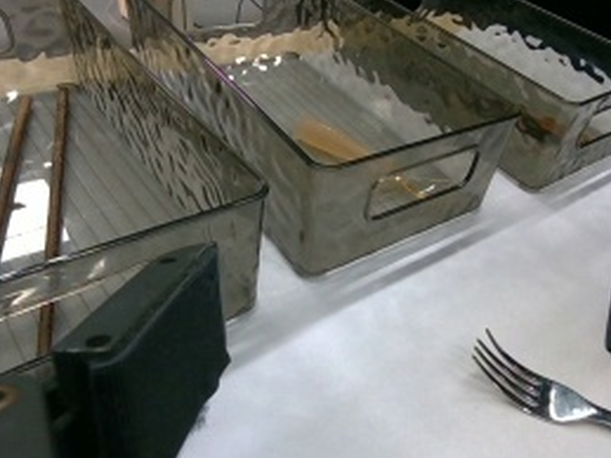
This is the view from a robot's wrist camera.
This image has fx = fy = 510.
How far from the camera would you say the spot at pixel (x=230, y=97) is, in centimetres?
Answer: roughly 29.0 cm
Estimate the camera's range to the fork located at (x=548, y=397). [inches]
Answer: roughly 9.2 in
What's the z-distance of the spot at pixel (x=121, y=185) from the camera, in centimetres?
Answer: roughly 32.6 cm
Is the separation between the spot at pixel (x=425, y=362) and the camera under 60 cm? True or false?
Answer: true
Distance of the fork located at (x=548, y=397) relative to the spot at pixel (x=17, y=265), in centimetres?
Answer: roughly 26.9 cm
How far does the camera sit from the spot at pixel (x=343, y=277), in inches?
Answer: roughly 11.4 in
